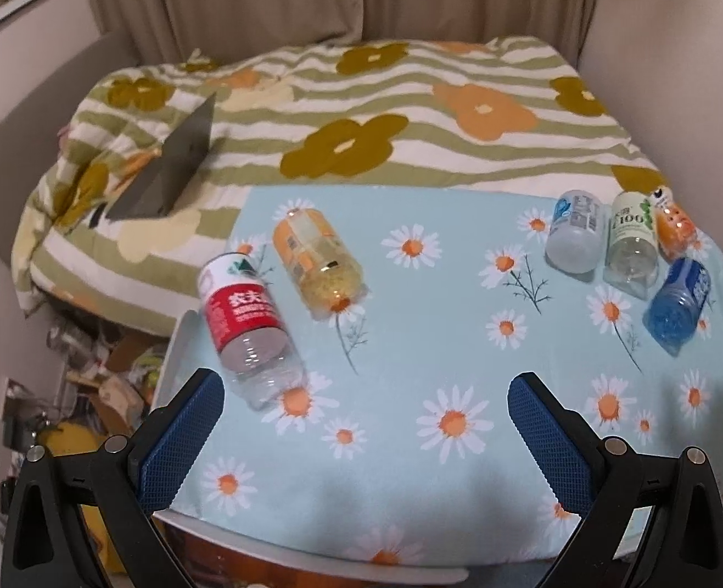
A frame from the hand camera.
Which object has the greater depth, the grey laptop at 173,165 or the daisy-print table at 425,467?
the grey laptop
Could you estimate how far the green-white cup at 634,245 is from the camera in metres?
around 0.266m
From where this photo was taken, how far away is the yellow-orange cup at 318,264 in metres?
around 0.282m
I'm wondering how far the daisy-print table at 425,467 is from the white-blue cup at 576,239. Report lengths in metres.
around 0.251m
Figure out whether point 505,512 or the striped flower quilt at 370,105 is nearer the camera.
point 505,512
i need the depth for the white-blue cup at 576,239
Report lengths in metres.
around 0.278m
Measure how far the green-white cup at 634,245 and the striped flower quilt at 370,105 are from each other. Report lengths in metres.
around 0.746m
